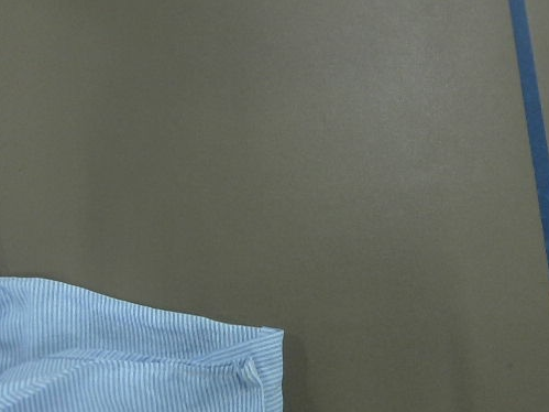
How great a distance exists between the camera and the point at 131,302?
30.5 centimetres

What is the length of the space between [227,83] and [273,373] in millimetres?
185

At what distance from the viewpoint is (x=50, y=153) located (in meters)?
0.338

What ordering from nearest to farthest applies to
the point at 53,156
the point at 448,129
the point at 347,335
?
the point at 347,335 → the point at 448,129 → the point at 53,156

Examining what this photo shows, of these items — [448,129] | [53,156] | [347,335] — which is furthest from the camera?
[53,156]

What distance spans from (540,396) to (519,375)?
0.049 ft

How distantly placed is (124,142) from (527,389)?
0.921ft

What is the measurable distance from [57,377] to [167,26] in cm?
23.4

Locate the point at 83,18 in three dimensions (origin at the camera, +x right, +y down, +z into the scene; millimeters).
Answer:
(-133, -130, 363)

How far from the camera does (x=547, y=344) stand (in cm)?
27.3

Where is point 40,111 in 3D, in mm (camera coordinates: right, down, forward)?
(-156, -62, 347)

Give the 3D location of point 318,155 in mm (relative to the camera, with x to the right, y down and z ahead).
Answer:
(27, -31, 317)

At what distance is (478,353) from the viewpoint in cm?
27.6

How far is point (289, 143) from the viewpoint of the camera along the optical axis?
1.054 ft

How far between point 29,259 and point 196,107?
0.141 m

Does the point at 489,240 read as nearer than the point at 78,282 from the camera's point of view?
Yes

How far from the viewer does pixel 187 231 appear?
0.313m

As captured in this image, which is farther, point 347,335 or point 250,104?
point 250,104

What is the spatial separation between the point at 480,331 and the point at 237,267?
0.472ft

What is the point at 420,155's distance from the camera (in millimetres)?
310

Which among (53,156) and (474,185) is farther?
(53,156)

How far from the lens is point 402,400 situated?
0.274m

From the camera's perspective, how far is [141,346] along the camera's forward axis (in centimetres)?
29.5
